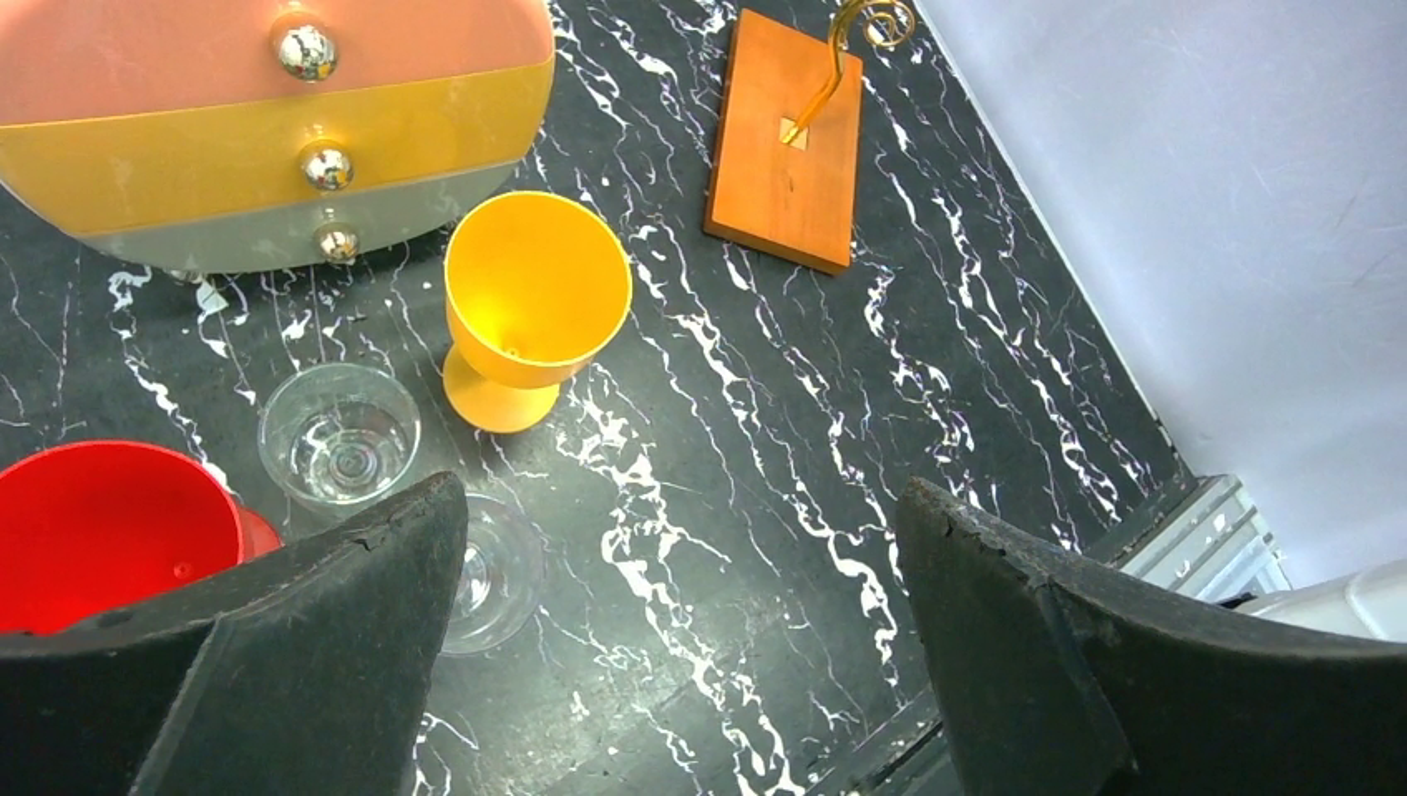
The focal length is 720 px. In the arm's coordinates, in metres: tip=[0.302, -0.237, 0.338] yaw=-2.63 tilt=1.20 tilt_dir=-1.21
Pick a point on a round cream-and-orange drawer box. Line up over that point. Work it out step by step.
Round cream-and-orange drawer box: pixel (241, 133)
Going straight down, the gripper lands at: (487, 575)
Offset right in the image: about -0.133 m
Offset up in the image: about 0.165 m
Image right, in the arm's axes = (cos(yaw), sin(yaw)) = (cos(-2.63), sin(-2.63)) = (-0.872, -0.490)
Image up, in the arm's axes = (-sin(yaw), cos(yaw)) = (0.490, -0.872)
Move = offset right * image right + offset up * image up = -0.133 * (-0.872, -0.490) + 0.165 * (0.490, -0.872) = (0.197, -0.079) m
Goal = tip + move = (0.302, -0.237) + (0.197, -0.079) = (0.499, -0.316) m
Distance to move = sqrt(0.197^2 + (-0.079)^2) = 0.212 m
Lined up already (within 0.02 m)? 0.212 >= 0.02, so no
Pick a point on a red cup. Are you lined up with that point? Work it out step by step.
Red cup: pixel (125, 523)
Going straight down, the gripper lands at: (487, 575)
Offset right in the image: about -0.158 m
Offset up in the image: about 0.010 m
Image right, in the arm's axes = (cos(yaw), sin(yaw)) = (cos(-2.63), sin(-2.63)) = (-0.872, -0.490)
Image up, in the arm's axes = (-sin(yaw), cos(yaw)) = (0.490, -0.872)
Move = offset right * image right + offset up * image up = -0.158 * (-0.872, -0.490) + 0.010 * (0.490, -0.872) = (0.143, 0.069) m
Goal = tip + move = (0.302, -0.237) + (0.143, 0.069) = (0.445, -0.168) m
Distance to move = sqrt(0.143^2 + 0.069^2) = 0.159 m
Lined up (within 0.02 m)? 0.159 >= 0.02, so no
